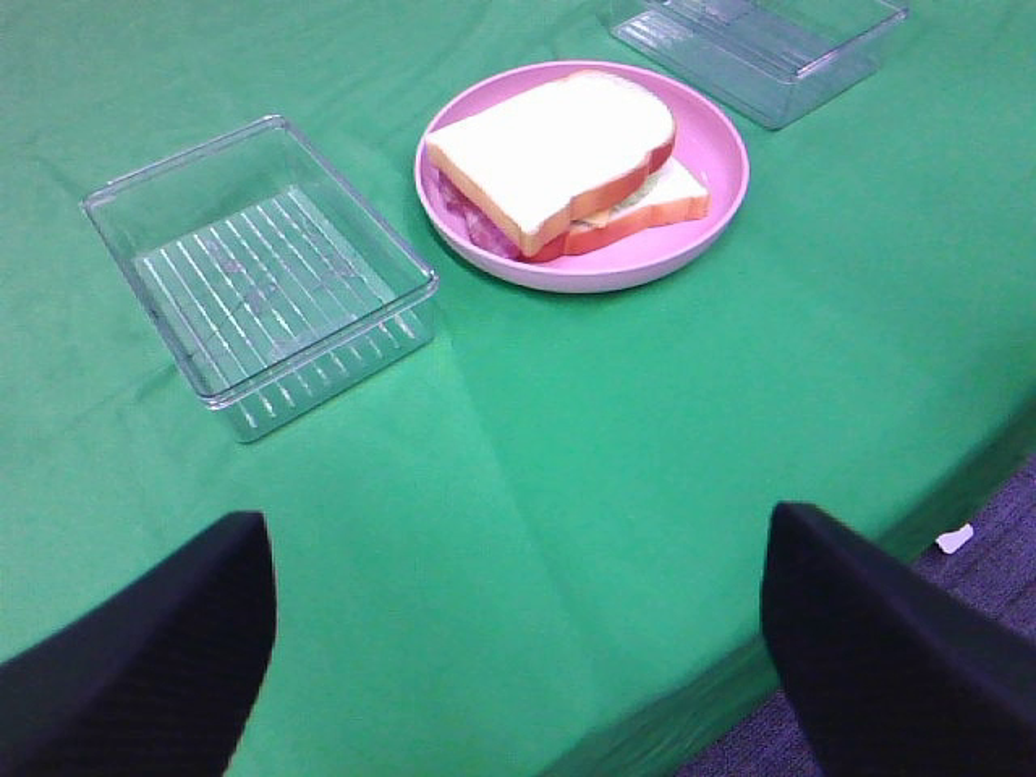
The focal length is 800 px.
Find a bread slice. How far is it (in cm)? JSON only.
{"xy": [559, 152], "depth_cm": 49.6}
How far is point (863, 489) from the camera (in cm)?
39.7
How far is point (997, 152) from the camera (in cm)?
54.9
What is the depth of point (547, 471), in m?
0.406
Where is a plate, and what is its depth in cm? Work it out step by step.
Position in the image: (709, 146)
Edges: (415, 176), (748, 176)
Size in the image = 748 - 415 = 333 px
Actual size ≈ 20.9 cm
Distance = focal length · actual size / size in the image = 800 · 20.9 / 333 = 50.2 cm
